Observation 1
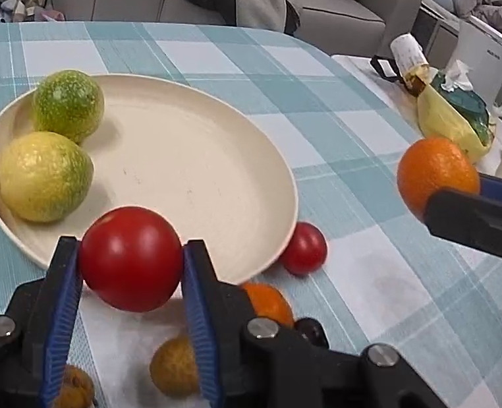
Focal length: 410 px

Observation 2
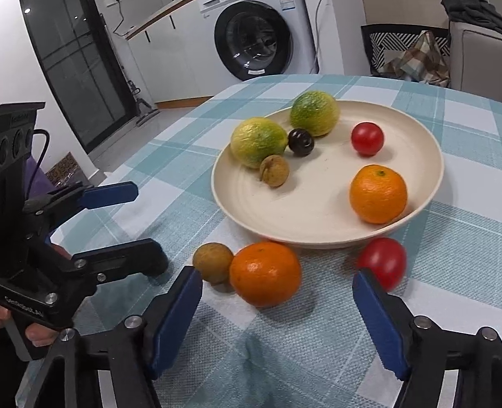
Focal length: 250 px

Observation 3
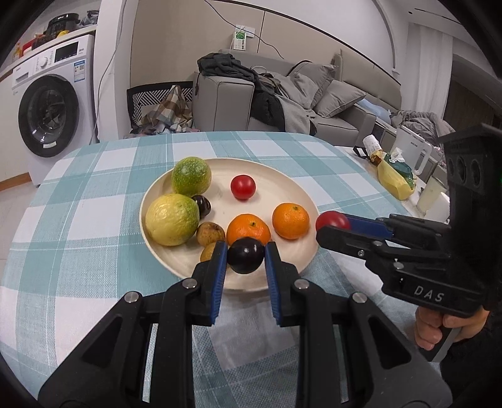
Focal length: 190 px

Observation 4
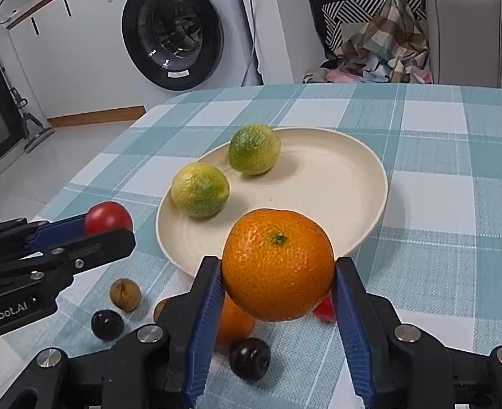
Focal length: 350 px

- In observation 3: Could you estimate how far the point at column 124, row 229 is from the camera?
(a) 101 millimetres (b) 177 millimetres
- (b)
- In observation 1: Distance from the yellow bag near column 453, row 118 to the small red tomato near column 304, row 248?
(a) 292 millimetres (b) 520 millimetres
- (b)
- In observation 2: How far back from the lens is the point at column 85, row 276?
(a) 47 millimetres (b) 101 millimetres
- (b)
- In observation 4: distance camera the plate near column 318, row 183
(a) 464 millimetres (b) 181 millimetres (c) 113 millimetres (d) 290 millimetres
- (d)
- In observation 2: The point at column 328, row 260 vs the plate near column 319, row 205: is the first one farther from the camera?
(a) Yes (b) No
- (b)
